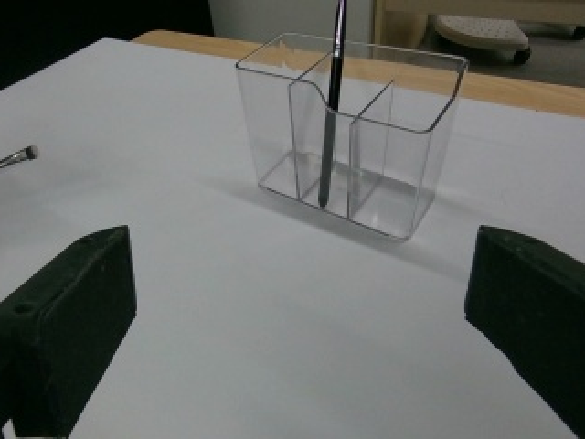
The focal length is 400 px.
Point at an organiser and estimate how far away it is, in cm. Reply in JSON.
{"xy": [353, 138], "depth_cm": 23.0}
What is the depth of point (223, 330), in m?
0.233
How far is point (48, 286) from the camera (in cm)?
6.7
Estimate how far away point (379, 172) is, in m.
0.236
